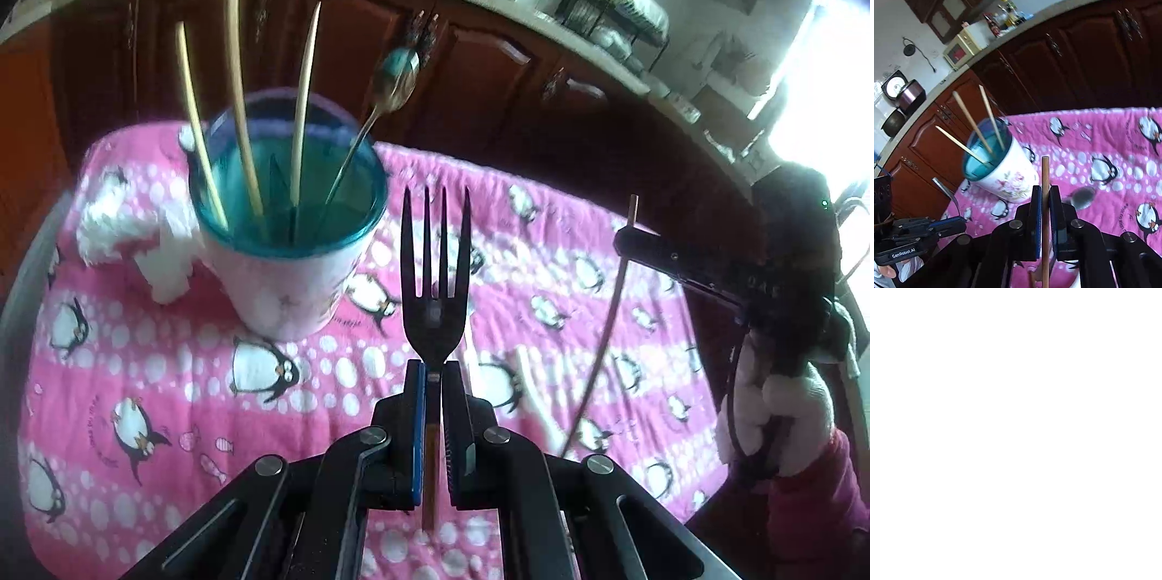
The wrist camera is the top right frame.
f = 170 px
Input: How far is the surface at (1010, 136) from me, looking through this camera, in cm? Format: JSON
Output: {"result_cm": 28.7}
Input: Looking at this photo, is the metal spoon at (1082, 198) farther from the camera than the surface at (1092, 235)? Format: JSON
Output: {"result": true}
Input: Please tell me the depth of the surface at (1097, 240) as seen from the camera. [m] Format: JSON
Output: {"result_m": 0.060}
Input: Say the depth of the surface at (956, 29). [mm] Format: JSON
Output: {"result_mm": 1373}
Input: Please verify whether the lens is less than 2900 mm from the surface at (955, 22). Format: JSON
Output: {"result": true}
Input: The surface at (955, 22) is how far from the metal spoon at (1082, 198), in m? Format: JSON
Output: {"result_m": 1.792}
